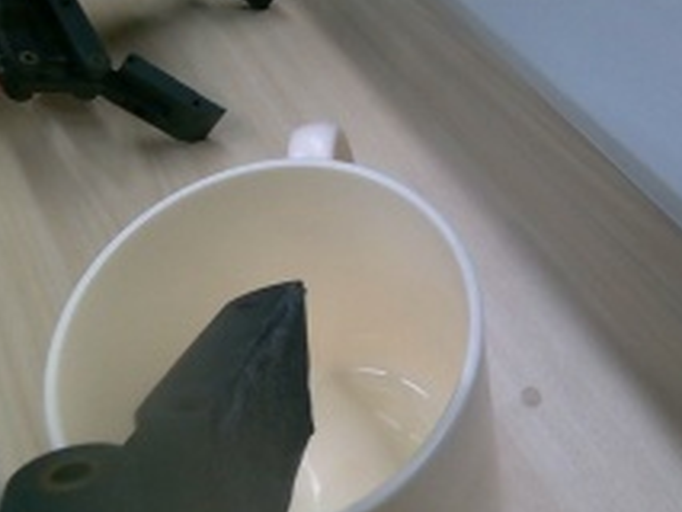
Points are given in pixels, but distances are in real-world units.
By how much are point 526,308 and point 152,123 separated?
0.163m

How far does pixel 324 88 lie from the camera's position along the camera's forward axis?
0.308 metres

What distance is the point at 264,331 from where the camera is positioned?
0.300ft

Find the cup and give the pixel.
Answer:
[373,305]

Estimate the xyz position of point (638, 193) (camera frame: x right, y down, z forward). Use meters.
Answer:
(0.107, -0.023, 0.239)

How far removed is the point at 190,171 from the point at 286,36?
3.41 inches

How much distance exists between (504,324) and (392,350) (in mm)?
37

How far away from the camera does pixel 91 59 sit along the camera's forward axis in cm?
26.7

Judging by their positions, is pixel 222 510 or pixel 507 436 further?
pixel 507 436

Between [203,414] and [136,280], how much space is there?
0.324 feet

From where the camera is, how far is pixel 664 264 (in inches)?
8.66

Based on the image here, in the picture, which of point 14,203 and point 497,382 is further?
point 14,203

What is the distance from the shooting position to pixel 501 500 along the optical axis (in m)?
0.187

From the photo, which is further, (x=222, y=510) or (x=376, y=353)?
(x=376, y=353)

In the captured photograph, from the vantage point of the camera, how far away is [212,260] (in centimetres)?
18.0

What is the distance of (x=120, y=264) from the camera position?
0.162m

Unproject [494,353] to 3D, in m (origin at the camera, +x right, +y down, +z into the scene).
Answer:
(0.049, 0.031, 0.215)

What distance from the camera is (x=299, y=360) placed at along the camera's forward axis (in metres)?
0.102
